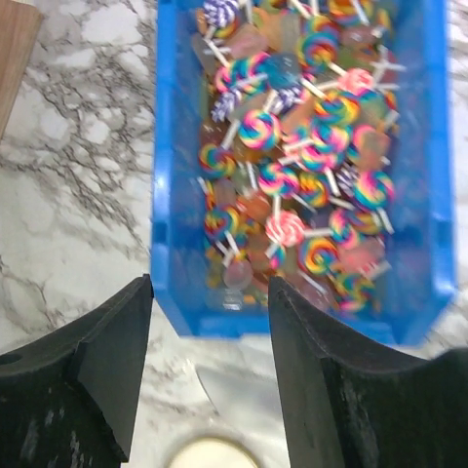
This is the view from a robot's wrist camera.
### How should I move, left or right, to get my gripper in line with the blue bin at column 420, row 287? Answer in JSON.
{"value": "right"}

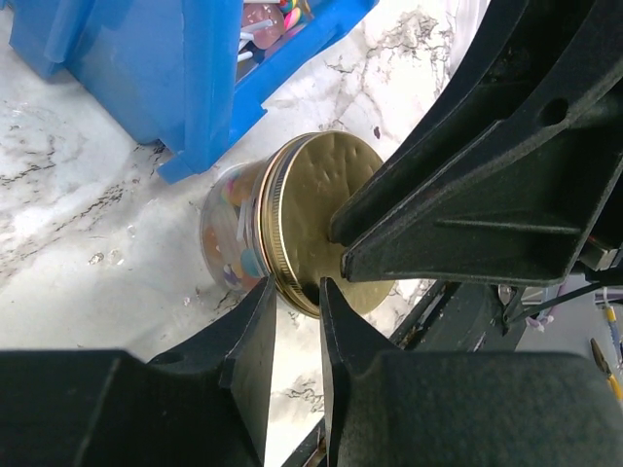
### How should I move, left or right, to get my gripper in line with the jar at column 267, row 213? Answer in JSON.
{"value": "left"}

